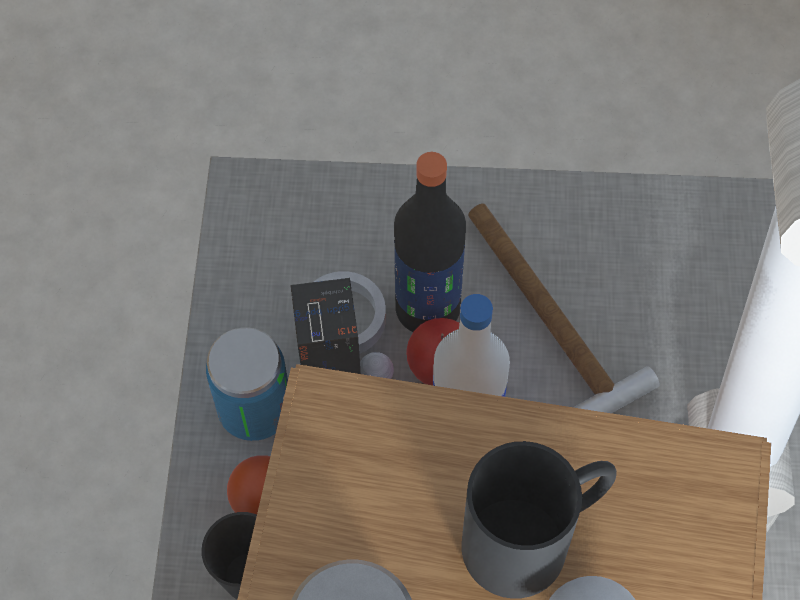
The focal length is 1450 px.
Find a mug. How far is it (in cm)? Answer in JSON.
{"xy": [525, 513], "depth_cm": 101.1}
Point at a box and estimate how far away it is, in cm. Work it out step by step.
Location: (326, 325)
Edge pixels: (296, 332), (356, 325)
Size in the image = sqrt((356 - 296)**2 + (332 - 325)**2) = 60 px
True size ~ 6.2 cm
Distance = focal length * true size / size in the image = 1450 * 6.2 / 60 = 149.8 cm
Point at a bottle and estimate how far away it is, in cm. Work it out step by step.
Location: (429, 248)
Edge pixels: (394, 242), (464, 242)
Size in the image = 464 - 394 = 70 px
True size ~ 7.3 cm
Distance = focal length * true size / size in the image = 1450 * 7.3 / 70 = 151.2 cm
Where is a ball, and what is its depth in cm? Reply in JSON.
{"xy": [376, 365], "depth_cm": 161.0}
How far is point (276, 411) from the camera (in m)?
1.565
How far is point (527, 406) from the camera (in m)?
1.054
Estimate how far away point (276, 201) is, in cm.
175.7
